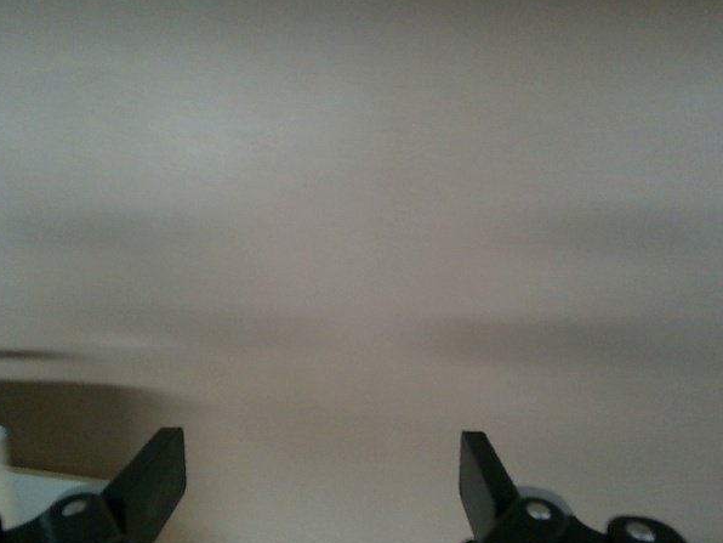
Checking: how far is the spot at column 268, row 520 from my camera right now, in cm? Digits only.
44

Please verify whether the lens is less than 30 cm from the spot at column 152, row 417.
no

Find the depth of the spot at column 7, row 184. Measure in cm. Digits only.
42

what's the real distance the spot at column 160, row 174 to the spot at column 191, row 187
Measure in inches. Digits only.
1

